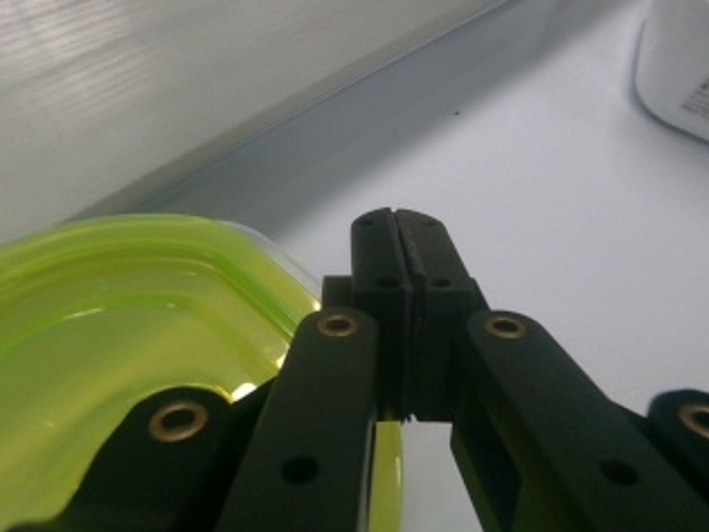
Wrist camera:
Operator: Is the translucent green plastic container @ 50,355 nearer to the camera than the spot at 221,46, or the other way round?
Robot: translucent green plastic container @ 50,355
